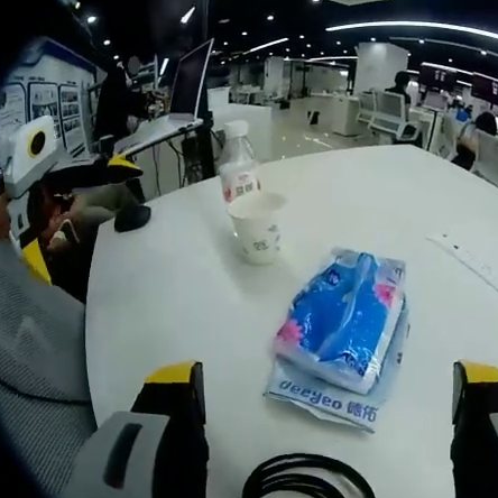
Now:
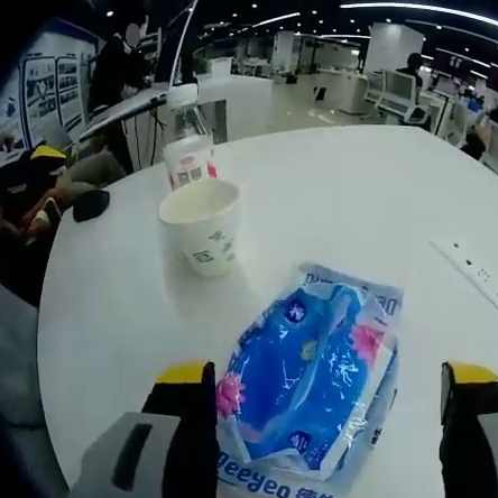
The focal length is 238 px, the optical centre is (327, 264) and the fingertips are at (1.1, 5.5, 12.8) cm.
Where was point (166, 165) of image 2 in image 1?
[222, 181]
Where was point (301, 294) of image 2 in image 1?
[335, 266]
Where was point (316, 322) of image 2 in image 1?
[348, 283]
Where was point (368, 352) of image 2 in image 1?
[386, 301]
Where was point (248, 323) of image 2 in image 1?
[297, 291]
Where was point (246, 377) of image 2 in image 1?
[302, 321]
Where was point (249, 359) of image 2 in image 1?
[303, 309]
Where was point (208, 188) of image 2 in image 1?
[262, 196]
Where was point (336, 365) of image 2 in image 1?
[365, 309]
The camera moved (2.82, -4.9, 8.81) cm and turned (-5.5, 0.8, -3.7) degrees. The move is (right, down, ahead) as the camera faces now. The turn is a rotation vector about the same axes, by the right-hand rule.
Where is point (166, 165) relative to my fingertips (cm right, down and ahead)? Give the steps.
Same point in image 1: (222, 181)
Lens distortion: too large to triangulate
Estimated depth ~ 18.6 cm
Right of the camera ~ -16.5 cm
Down from the camera ~ -10.1 cm
From the fingertips = (right, down, depth) - fingertips = (-16.5, -10.1, 18.6) - (1.1, 5.5, 12.8) = (-17.6, -15.6, 5.8) cm
If I closed now, would that point be between the fingertips? no
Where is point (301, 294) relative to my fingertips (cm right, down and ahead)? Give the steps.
Same point in image 1: (335, 266)
Lens distortion: small
Corrected for the turn = (335, 266) rotated by (5.5, -0.8, 3.7) degrees = (332, 244)
Disparity in y = 244 - 294 = -50 px
Pixels from centre = 244 - 264 = -20 px
Depth = (focal length * move down - pixels from centre * move ahead) / disparity = (238 * (-4.9) - (-20) * 8.81) / (-50) = (-1166.2 - (-176.2)) / (-50) = -990 / (-50) = 19.8 cm
Right of the camera = (x - centre x) * depth / focal length = (301 - 327) * 19.8 / 238 = -2.2 cm
Down from the camera = (y - centre y) * depth / focal length = (294 - 264) * 19.8 / 238 = 2.5 cm
From the fingertips = (right, down, depth) - fingertips = (-2.2, 2.5, 19.8) - (1.1, 5.5, 12.8) = (-3.3, -3.0, 7.0) cm
If I closed now, would that point be between the fingertips? no
